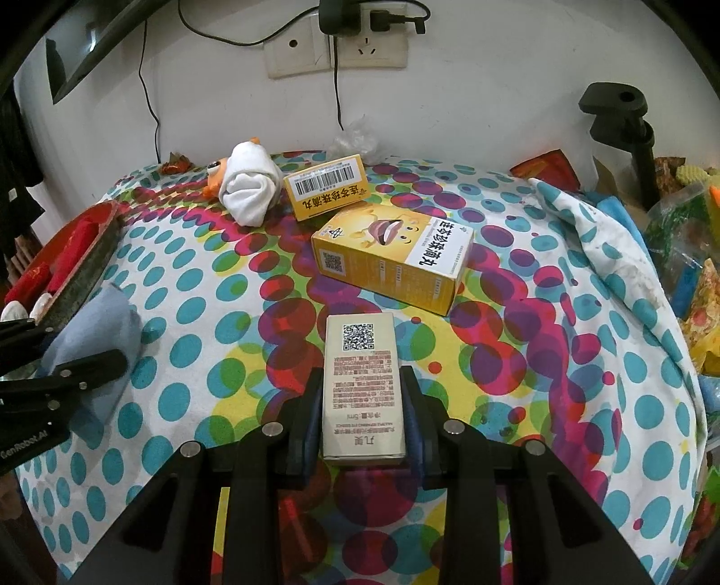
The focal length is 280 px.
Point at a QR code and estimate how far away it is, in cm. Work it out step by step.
Pixel: (358, 337)
Edge pixels: (343, 337), (373, 336)
Span in pixels = sqrt((373 - 343)^2 + (337 - 336)^2) = 30 px
Real span ≈ 1.2 cm
Depth = focal length * real span / span in pixels = 280 * 1.2 / 30 = 11.2 cm
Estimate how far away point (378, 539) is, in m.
0.081
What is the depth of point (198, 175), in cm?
32.3
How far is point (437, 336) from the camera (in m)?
0.141
